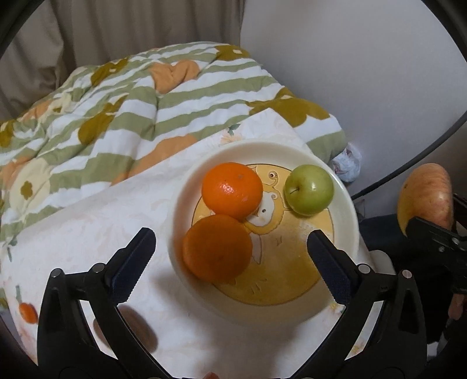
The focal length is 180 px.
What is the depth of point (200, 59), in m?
0.663
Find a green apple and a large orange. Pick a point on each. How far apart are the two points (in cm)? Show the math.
Green apple: pixel (308, 188), depth ≈ 16.2 cm
Large orange: pixel (232, 188), depth ≈ 15.5 cm
Difference across the image ≈ 7.3 cm
Depth difference = 16.2 - 15.5 = 0.7 cm
Total distance = √(difference across the image² + depth difference²) = √(7.3² + 0.7²) = 7.3 cm
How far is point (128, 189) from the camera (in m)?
0.202
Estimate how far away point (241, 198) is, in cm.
15.4
